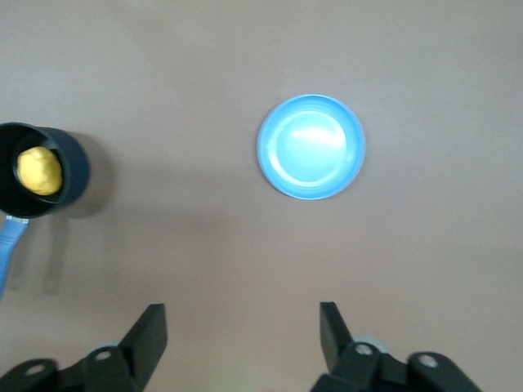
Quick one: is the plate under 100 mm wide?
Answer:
No
